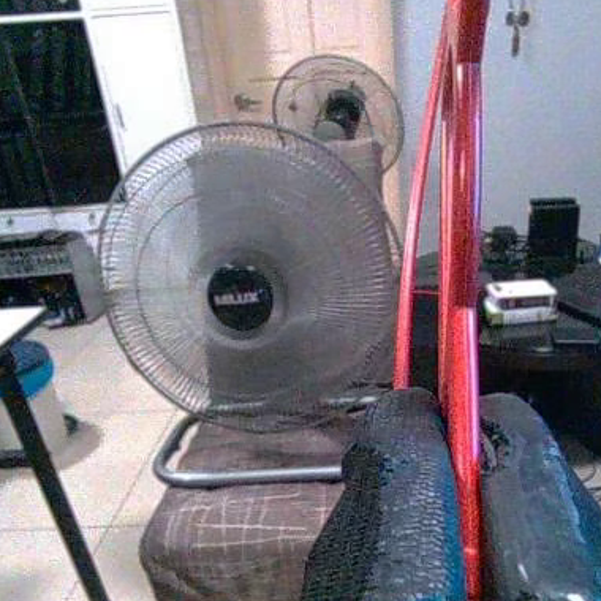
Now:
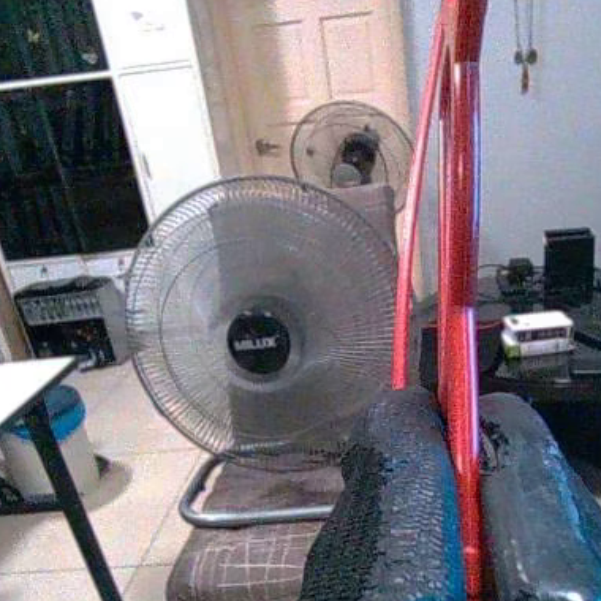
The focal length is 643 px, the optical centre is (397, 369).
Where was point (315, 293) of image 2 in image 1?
[300, 248]
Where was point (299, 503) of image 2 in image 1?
[278, 464]
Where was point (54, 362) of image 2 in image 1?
[24, 312]
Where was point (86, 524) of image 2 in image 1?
[55, 481]
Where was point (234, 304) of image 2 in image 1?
[215, 257]
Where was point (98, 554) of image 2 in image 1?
[68, 512]
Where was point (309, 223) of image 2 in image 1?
[296, 174]
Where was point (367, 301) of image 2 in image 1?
[354, 258]
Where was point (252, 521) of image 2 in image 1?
[228, 481]
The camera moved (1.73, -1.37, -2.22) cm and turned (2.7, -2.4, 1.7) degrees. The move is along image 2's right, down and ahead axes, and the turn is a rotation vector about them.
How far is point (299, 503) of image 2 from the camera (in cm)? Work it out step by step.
Same point in image 1: (278, 464)
Lens distortion: small
With the camera's turn undone = (278, 464) rotated by (-2.7, 2.4, -1.7) degrees = (308, 498)
Disparity in x = 308 - 299 = 9 px, too small to triangulate
Estimated depth ≈ 107.3 cm
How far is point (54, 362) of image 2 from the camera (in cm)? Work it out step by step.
Same point in image 1: (24, 312)
Lens distortion: small
With the camera's turn undone = (24, 312) rotated by (-2.7, 2.4, -1.7) degrees = (59, 354)
Disparity in y = 354 - 362 = -8 px, too small to triangulate
Estimated depth ≈ 99.8 cm
